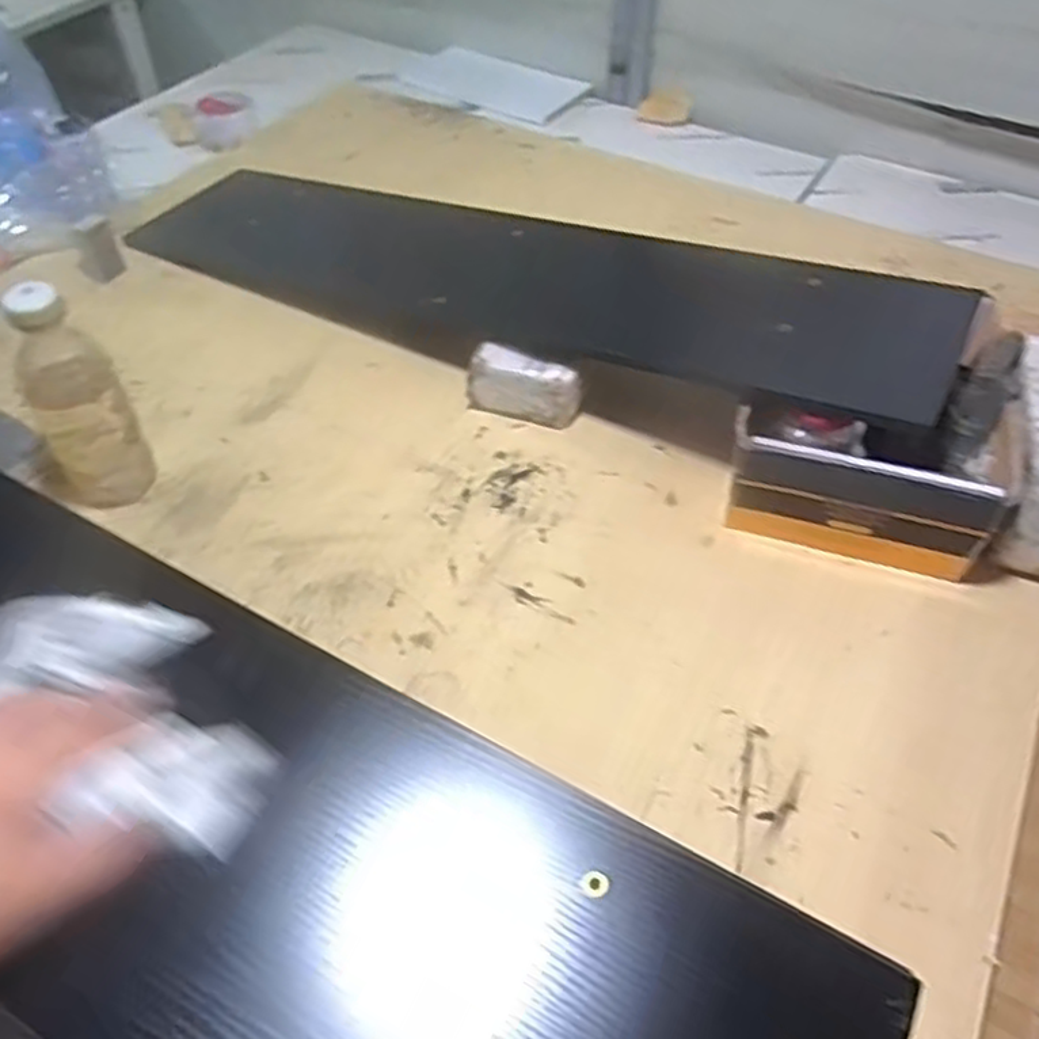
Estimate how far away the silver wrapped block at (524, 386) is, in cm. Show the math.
Endpoints: (468, 371), (582, 402)
Real size ≈ 11.6 cm
Apparent size = √((582 - 468)² + (402 - 371)²) = 118 px
Focal length ≈ 860 px
Depth = focal length · real size / apparent size = 860 · 11.6 / 118 = 84.5 cm
